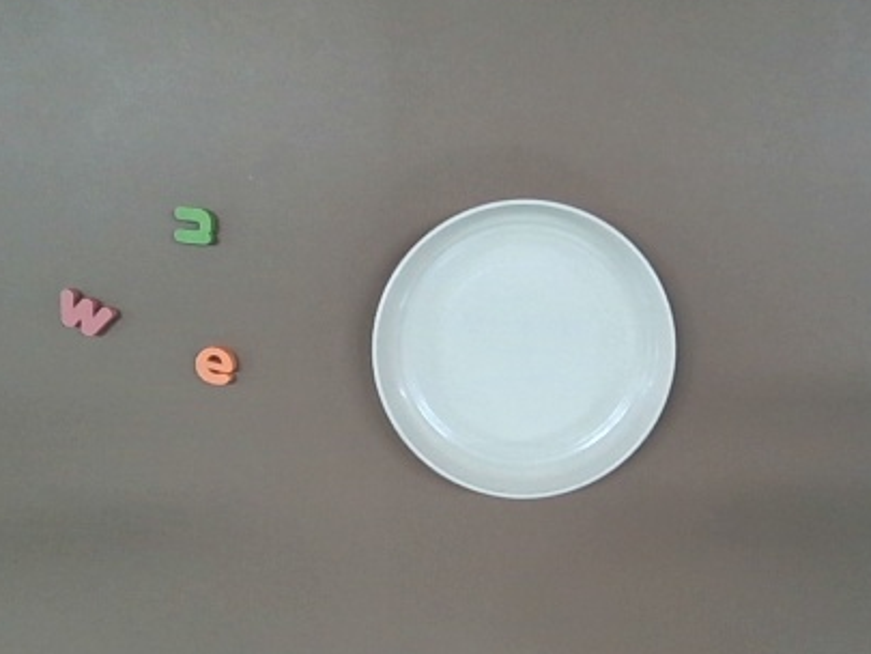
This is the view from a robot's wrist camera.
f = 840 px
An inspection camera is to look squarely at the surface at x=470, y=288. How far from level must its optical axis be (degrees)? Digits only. 86
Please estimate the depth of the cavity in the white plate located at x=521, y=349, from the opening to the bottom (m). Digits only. 0.019
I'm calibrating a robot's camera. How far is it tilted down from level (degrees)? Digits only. 80
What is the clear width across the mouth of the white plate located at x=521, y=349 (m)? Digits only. 0.187
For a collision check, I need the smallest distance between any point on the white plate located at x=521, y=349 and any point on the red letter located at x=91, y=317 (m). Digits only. 0.175
